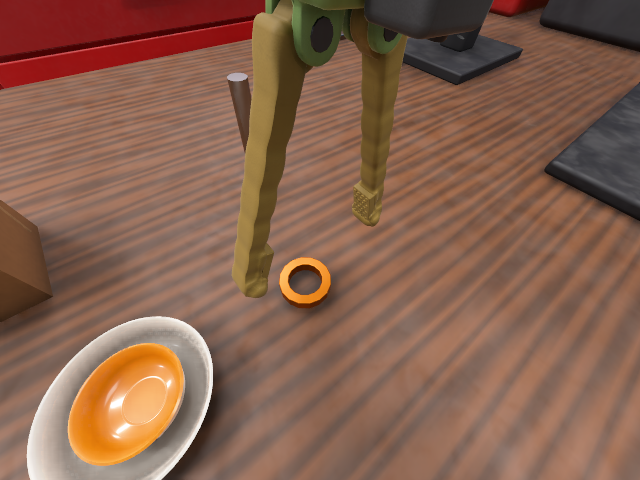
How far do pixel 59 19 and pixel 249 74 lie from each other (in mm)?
1207

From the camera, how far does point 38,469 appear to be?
163mm

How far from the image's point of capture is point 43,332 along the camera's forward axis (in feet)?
0.81

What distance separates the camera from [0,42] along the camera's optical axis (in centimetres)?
103.6

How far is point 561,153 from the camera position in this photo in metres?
0.42

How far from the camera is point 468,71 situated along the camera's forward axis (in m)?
0.60

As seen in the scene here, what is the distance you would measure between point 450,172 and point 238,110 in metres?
0.34

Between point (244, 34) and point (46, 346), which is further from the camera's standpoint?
point (244, 34)

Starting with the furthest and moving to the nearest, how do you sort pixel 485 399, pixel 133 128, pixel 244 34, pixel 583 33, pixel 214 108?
pixel 244 34 > pixel 583 33 > pixel 214 108 > pixel 133 128 > pixel 485 399

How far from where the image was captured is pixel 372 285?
28.8 centimetres

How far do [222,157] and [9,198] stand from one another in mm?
285

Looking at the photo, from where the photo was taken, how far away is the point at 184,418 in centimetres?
20.2

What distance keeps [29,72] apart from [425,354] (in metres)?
1.87

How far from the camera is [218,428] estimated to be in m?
0.21

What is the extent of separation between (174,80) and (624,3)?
1322 millimetres

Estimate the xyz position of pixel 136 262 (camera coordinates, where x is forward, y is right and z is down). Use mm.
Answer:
(295, -214, 26)

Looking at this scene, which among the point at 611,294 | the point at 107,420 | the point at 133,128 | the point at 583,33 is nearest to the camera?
the point at 107,420

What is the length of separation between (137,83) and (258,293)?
0.66 meters

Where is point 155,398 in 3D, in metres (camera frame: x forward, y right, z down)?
(0.206, -0.134, 0.129)

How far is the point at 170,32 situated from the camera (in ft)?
4.46

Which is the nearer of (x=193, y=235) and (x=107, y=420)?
(x=107, y=420)

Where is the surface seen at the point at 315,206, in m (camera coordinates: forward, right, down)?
(0.358, -0.006, -0.047)
